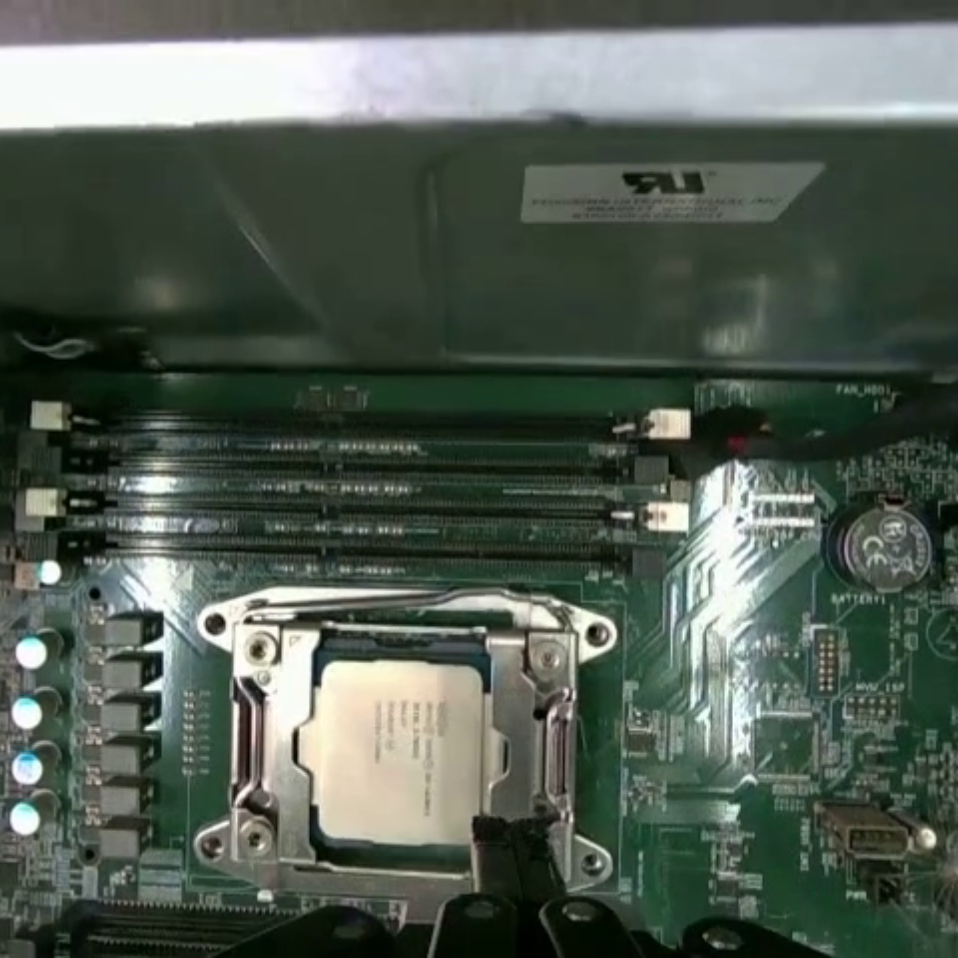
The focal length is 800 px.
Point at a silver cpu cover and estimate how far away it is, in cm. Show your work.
Location: (368, 749)
Edges: (232, 750), (574, 754)
Size in pixels = √((574 − 232)² + (754 − 750)²) = 342 px
Real size ≈ 8.2 cm
Depth = focal length × real size / size in pixels = 800 × 8.2 / 342 = 19.2 cm
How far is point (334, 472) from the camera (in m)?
0.196
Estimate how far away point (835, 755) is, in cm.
18.9
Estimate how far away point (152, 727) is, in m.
0.199
